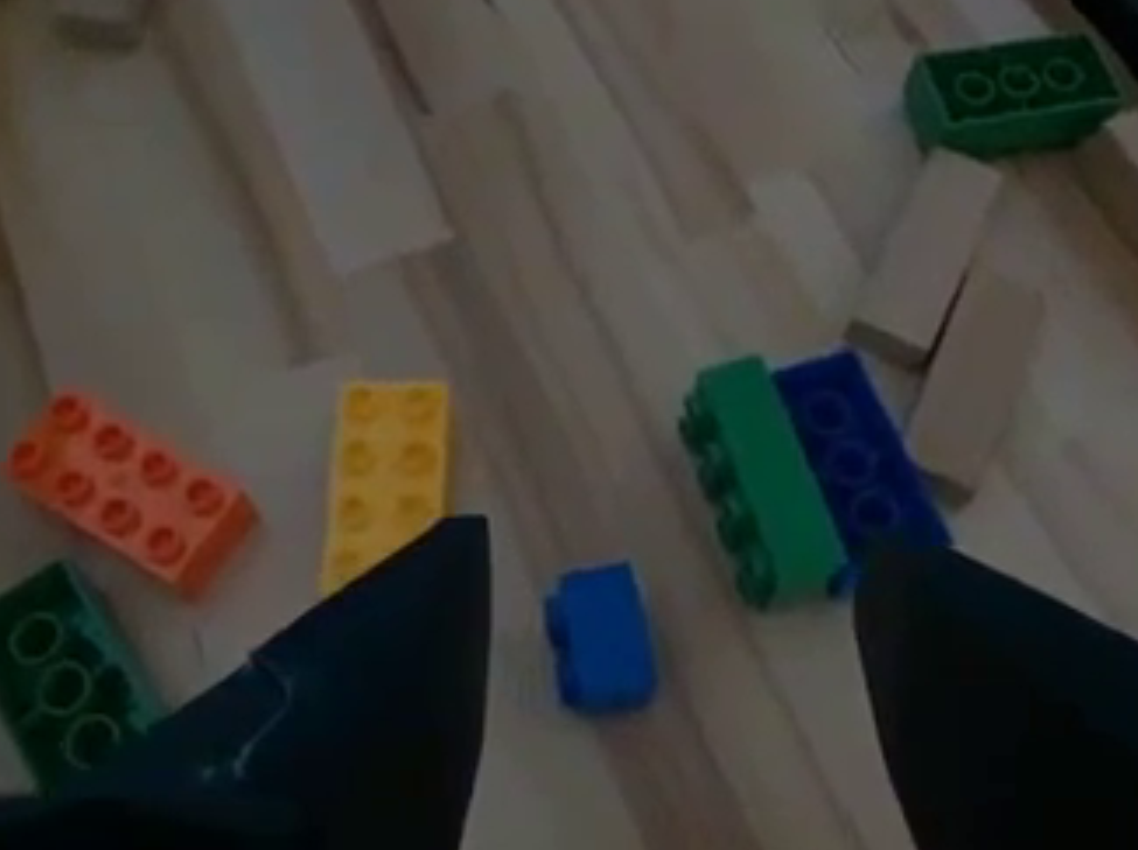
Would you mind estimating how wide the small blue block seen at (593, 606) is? Around 1.0 inches.
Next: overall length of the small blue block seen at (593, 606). Around 1.4 inches.
